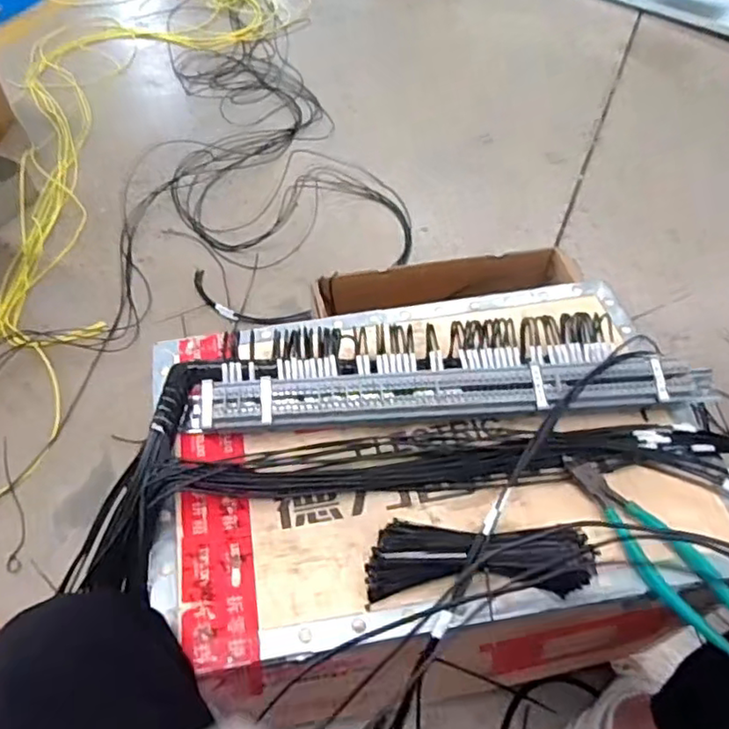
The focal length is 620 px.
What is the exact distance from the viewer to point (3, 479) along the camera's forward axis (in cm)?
100.4

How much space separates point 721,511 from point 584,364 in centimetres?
16.4

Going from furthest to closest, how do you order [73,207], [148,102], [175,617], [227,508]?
1. [148,102]
2. [73,207]
3. [227,508]
4. [175,617]

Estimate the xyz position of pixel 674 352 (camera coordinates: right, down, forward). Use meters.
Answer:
(0.605, -0.027, 1.268)

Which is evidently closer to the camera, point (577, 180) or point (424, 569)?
point (424, 569)

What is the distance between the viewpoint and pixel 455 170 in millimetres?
1542

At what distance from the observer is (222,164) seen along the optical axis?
5.021 feet

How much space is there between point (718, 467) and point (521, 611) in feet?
0.75

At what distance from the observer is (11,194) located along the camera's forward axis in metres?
1.43

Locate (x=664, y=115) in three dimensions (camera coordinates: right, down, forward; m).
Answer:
(0.851, -0.711, 1.793)

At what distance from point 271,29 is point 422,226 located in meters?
1.16

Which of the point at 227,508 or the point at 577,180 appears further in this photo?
the point at 577,180

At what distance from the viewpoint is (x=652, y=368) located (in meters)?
0.60

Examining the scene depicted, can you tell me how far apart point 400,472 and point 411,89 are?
5.353 feet

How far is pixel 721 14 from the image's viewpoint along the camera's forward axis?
2229 mm

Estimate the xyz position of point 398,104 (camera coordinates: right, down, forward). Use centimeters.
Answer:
(10.2, -77.3, 180.7)

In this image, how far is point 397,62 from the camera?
6.597 ft

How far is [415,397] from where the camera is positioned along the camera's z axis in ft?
1.91

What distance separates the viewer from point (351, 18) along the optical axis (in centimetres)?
218.5

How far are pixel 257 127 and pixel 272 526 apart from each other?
138.0cm

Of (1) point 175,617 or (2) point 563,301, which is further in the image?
(2) point 563,301

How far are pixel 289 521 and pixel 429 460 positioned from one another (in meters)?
0.14

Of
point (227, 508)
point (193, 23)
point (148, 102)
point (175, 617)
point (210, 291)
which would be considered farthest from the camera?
point (193, 23)
